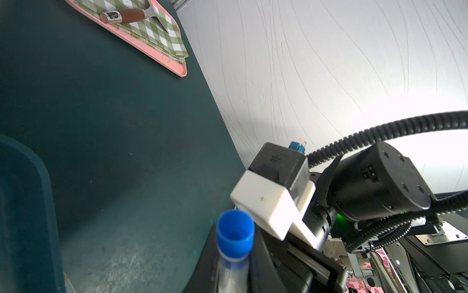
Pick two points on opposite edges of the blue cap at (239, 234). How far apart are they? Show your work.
Actual size ≈ 1.5 cm
Edges: (217, 234), (253, 234)
Size in the image = 253 - 217 = 36 px
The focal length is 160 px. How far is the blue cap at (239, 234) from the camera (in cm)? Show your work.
Distance from the camera = focal length · actual size / size in the image = 160 · 1.5 / 36 = 6.7 cm
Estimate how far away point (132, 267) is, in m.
0.24
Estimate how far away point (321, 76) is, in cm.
56.1
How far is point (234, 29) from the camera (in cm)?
60.4
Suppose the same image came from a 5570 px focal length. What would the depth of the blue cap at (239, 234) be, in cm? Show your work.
Distance from the camera = focal length · actual size / size in the image = 5570 · 1.5 / 36 = 232.1 cm
